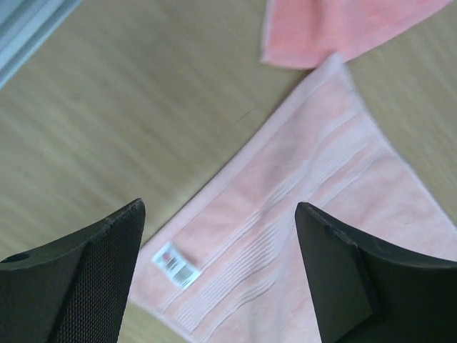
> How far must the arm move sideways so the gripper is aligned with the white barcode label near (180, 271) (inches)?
left: 2.0 inches
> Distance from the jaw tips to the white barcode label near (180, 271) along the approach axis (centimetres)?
3.5 centimetres
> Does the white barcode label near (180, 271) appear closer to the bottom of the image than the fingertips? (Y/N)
Y
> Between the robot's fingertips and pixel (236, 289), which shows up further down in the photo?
pixel (236, 289)
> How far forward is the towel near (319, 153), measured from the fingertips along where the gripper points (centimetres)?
13.9 centimetres
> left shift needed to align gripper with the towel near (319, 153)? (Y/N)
N
